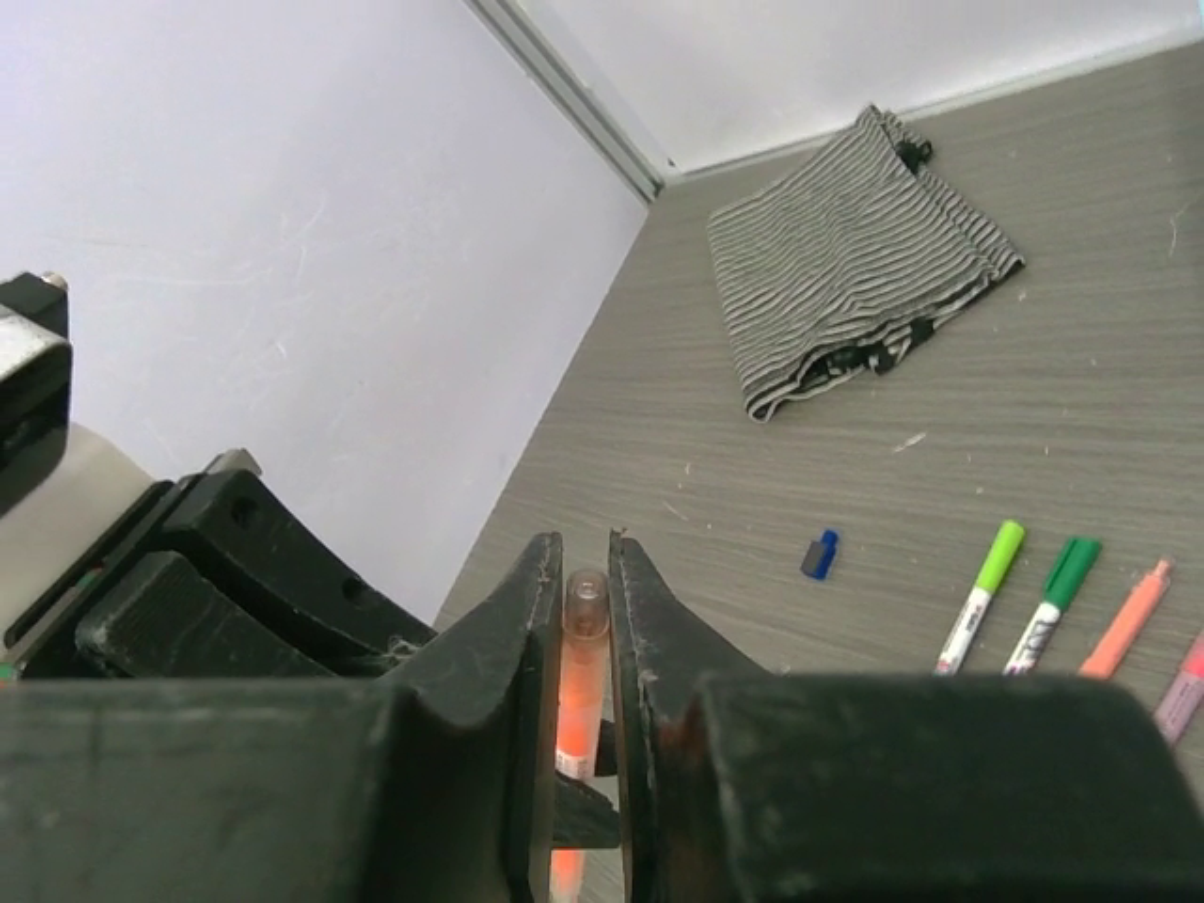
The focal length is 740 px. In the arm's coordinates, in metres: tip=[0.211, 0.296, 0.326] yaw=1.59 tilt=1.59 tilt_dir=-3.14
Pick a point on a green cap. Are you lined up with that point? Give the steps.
Green cap: at (1009, 537)
Going straight down, the gripper lands at: (1033, 859)
Offset right in the image: about 0.048 m, ignoring height (the point only appears left of the landing spot because of the viewpoint)
Offset up in the image: about 0.151 m
Image right, in the arm's axes = (cos(yaw), sin(yaw)) = (cos(1.59), sin(1.59)) = (-0.019, 1.000)
Image up, in the arm's axes = (-sin(yaw), cos(yaw)) = (-1.000, -0.019)
Move = offset right * image right + offset up * image up = 0.048 * (-0.019, 1.000) + 0.151 * (-1.000, -0.019) = (-0.152, 0.045) m
Goal = tip + move = (0.211, 0.296) + (-0.152, 0.045) = (0.059, 0.341) m
Distance to move = sqrt((-0.152)^2 + 0.045^2) = 0.159 m
Lined up (within 0.02 m)? 0.159 >= 0.02, so no
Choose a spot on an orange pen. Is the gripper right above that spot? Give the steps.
Orange pen: at (1139, 606)
Going straight down, the gripper lands at: (1033, 859)
Offset right in the image: about 0.087 m
Offset up in the image: about 0.095 m
Image right, in the arm's axes = (cos(yaw), sin(yaw)) = (cos(1.59), sin(1.59)) = (-0.019, 1.000)
Image up, in the arm's axes = (-sin(yaw), cos(yaw)) = (-1.000, -0.019)
Move = offset right * image right + offset up * image up = 0.087 * (-0.019, 1.000) + 0.095 * (-1.000, -0.019) = (-0.097, 0.085) m
Goal = tip + move = (0.211, 0.296) + (-0.097, 0.085) = (0.114, 0.381) m
Distance to move = sqrt((-0.097)^2 + 0.085^2) = 0.129 m
Lined up (within 0.02 m)? 0.129 >= 0.02, so no
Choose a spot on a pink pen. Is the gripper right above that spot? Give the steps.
Pink pen: at (1186, 695)
Going straight down, the gripper lands at: (1033, 859)
Offset right in the image: about 0.086 m
Offset up in the image: about 0.050 m
Image right, in the arm's axes = (cos(yaw), sin(yaw)) = (cos(1.59), sin(1.59)) = (-0.019, 1.000)
Image up, in the arm's axes = (-sin(yaw), cos(yaw)) = (-1.000, -0.019)
Move = offset right * image right + offset up * image up = 0.086 * (-0.019, 1.000) + 0.050 * (-1.000, -0.019) = (-0.052, 0.085) m
Goal = tip + move = (0.211, 0.296) + (-0.052, 0.085) = (0.159, 0.381) m
Distance to move = sqrt((-0.052)^2 + 0.085^2) = 0.100 m
Lined up (within 0.02 m)? 0.100 >= 0.02, so no
